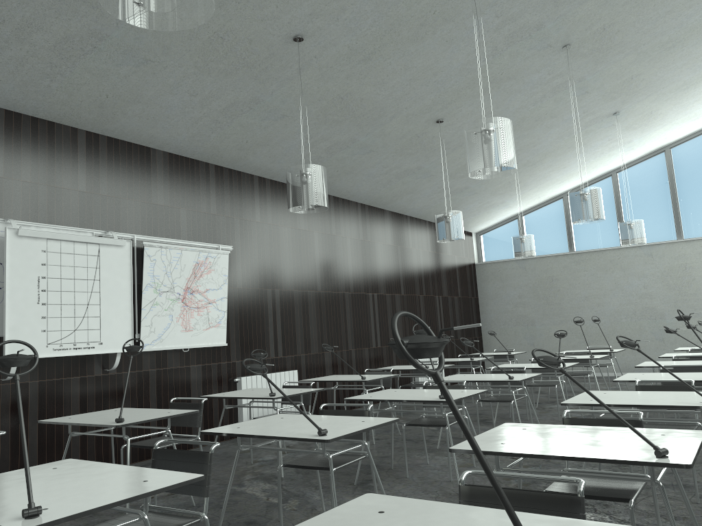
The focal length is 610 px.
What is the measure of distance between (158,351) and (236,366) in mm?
1160

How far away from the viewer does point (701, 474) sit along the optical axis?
440 centimetres

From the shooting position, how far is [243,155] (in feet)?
24.1

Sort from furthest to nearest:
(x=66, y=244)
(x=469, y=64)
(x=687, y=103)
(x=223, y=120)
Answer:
1. (x=687, y=103)
2. (x=469, y=64)
3. (x=223, y=120)
4. (x=66, y=244)

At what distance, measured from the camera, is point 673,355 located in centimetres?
680

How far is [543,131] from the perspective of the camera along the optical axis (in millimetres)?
9460

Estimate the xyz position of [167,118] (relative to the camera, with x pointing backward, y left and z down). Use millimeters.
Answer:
(-6176, 1863, -1473)

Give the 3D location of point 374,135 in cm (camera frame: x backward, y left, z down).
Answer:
(-788, -31, -166)

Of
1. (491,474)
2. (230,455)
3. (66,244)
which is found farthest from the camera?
(230,455)

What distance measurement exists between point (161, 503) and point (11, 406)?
5.39 ft

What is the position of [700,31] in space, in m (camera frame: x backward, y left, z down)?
(-7.87, -4.53, -3.00)

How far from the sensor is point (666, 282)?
11.6 m

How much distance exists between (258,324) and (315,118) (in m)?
2.62

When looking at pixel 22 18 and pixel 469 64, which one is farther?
pixel 469 64

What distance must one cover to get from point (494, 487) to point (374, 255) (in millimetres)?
9093

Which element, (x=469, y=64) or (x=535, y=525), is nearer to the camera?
(x=535, y=525)

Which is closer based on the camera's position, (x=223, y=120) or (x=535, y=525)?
(x=535, y=525)

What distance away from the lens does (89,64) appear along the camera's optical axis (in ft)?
16.8

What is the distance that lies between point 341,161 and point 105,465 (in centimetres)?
622

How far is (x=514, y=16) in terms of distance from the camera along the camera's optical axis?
6341 mm

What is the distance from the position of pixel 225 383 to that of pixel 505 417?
345 cm

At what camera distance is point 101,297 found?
5.59 m

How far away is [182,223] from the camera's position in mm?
6788
